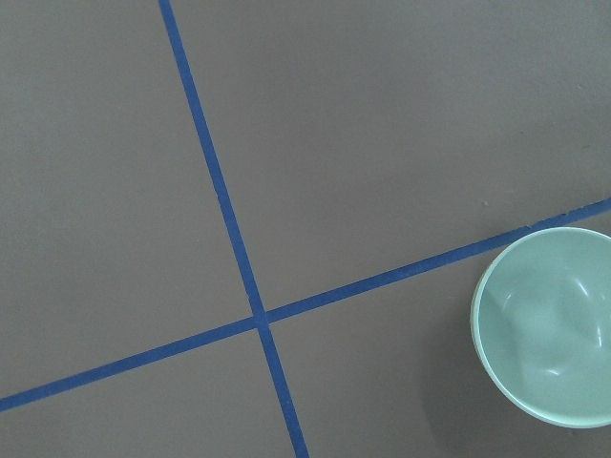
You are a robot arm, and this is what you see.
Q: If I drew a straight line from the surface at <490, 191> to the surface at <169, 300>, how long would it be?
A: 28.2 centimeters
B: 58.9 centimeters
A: A
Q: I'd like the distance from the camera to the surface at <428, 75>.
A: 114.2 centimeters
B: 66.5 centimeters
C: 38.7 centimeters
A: C
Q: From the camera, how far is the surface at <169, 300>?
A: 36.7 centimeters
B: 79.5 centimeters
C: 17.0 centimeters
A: A
